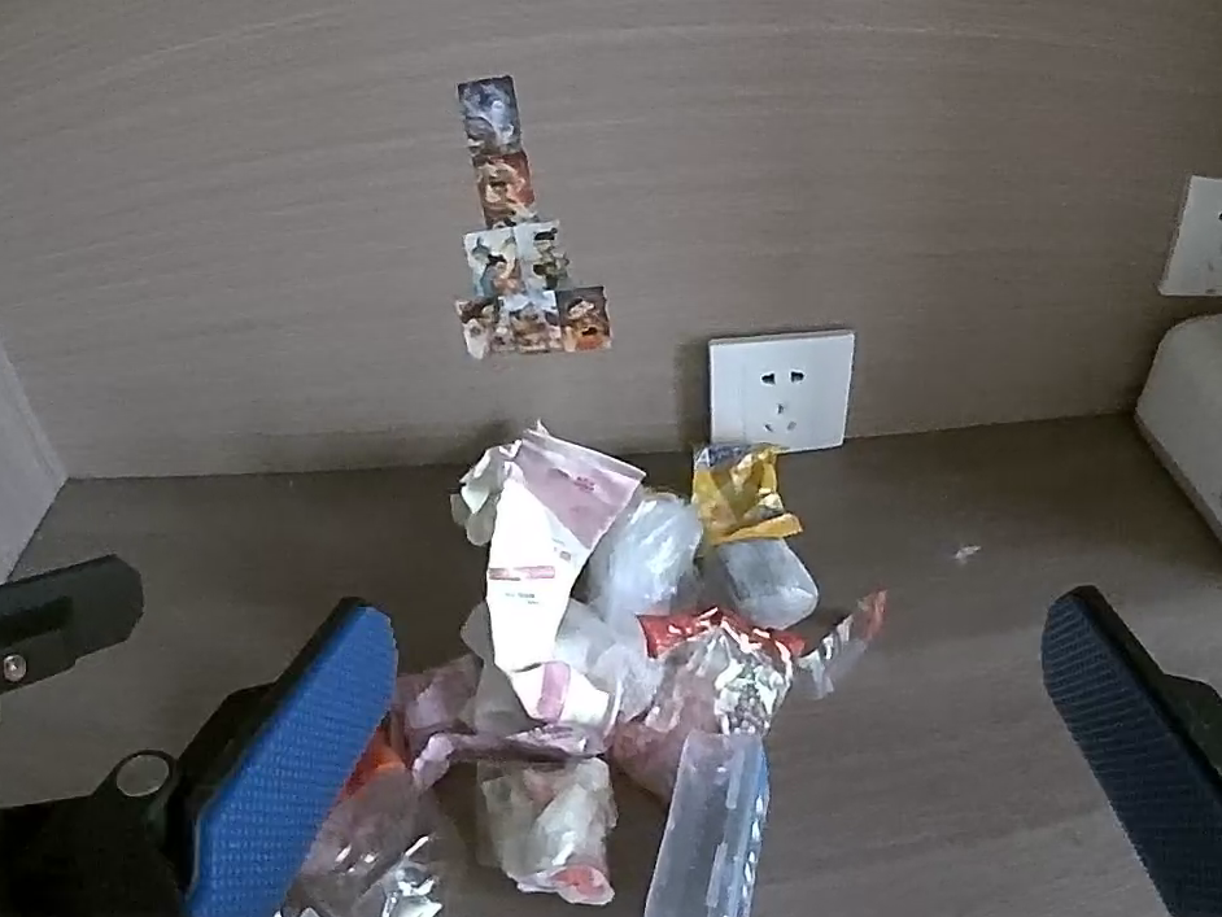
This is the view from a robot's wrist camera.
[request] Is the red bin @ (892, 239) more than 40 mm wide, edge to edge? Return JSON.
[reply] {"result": null}
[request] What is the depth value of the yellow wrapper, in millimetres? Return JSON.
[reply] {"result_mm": 452}
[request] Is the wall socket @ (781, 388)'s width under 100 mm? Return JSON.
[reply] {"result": true}
